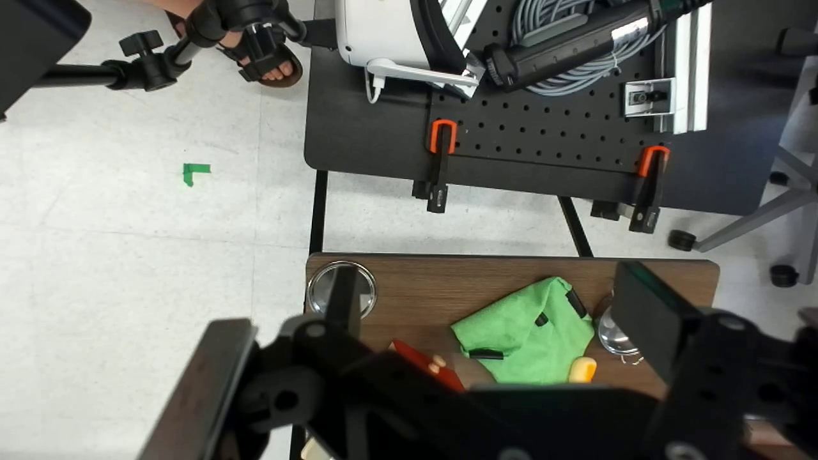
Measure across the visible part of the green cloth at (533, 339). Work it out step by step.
Real size ≈ 17.6 cm
Endpoints: (484, 366), (586, 312)
Size in the image = √((586 − 484)² + (366 − 312)²) = 115 px
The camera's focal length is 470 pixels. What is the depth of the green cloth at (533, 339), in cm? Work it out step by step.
Depth = focal length × real size ÷ size in the image = 470 × 17.6 ÷ 115 = 71.9 cm
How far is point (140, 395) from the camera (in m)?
1.489
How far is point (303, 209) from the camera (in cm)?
138.9
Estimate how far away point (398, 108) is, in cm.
56.8
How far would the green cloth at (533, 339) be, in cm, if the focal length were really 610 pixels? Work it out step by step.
Depth = focal length × real size ÷ size in the image = 610 × 17.6 ÷ 115 = 93.4 cm
